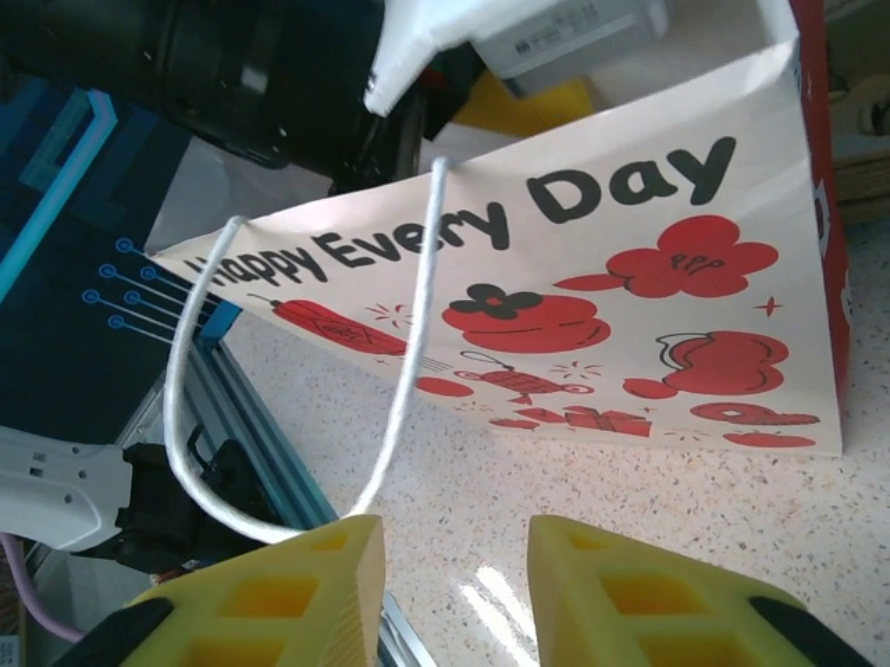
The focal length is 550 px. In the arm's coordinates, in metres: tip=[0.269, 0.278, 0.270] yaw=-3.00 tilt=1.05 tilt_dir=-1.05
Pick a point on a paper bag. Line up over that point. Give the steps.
Paper bag: pixel (632, 281)
Spot straight below the gripper: (726, 590)
Gap right in the image: about 0.026 m (measured in the arm's xy plane; from this camera angle, the point appears left of the landing spot)
Gap up in the image: about 0.071 m
Image right, in the arm's axes = (cos(yaw), sin(yaw)) = (cos(-3.00), sin(-3.00)) = (-0.990, -0.141)
Image up, in the arm's axes = (-sin(yaw), cos(yaw)) = (0.141, -0.990)
Move = gap right * image right + gap up * image up = 0.026 * (-0.990, -0.141) + 0.071 * (0.141, -0.990) = (-0.016, -0.074) m
New position = tip + move = (0.269, 0.278) + (-0.016, -0.074) = (0.253, 0.204) m
Distance to move = sqrt((-0.016)^2 + (-0.074)^2) = 0.076 m
Already lined up (within 0.02 m)? 0.076 >= 0.02, so no
